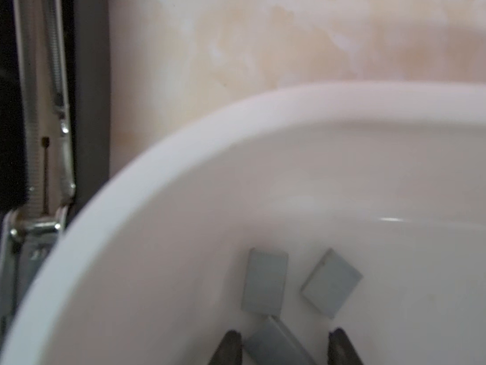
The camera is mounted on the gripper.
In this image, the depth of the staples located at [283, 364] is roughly ten centimetres.
